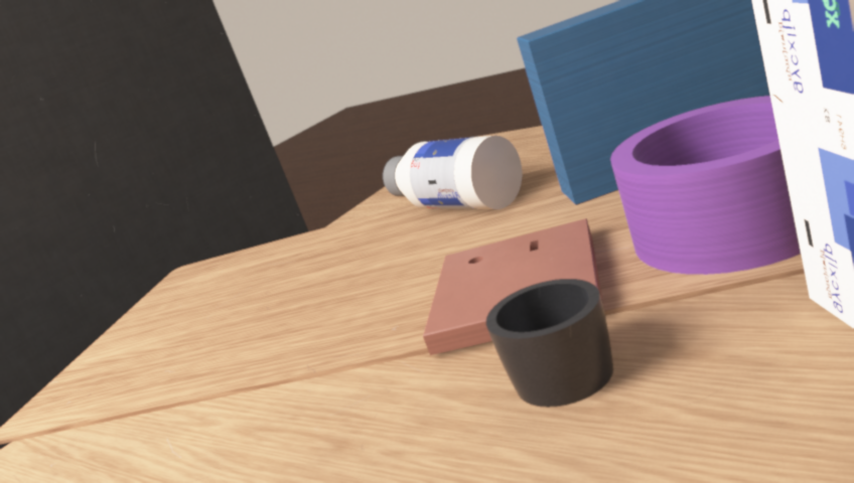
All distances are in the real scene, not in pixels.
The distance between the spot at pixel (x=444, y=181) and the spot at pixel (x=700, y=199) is 21.3 centimetres.
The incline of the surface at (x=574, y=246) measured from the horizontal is 0°.
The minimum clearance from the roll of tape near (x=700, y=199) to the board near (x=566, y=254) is 2.0 centimetres.
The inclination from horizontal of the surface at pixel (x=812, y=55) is 90°.
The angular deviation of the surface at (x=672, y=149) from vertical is 0°.
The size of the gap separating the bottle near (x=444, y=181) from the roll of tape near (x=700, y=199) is 12.0 centimetres.
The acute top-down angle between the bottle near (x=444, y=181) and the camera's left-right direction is 46°.
